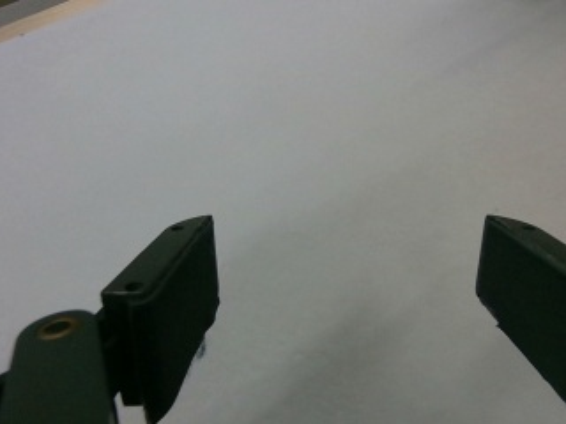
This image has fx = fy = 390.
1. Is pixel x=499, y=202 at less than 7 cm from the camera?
no
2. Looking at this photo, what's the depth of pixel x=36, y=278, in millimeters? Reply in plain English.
Pixel x=36, y=278 has a depth from the camera of 182 mm.
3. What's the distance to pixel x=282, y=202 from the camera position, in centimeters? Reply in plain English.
The distance from the camera to pixel x=282, y=202 is 18.1 cm.
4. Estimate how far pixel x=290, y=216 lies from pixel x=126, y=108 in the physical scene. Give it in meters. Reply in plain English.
A string stretched from pixel x=126, y=108 to pixel x=290, y=216 would measure 0.145 m.
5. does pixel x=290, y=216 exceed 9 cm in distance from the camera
yes
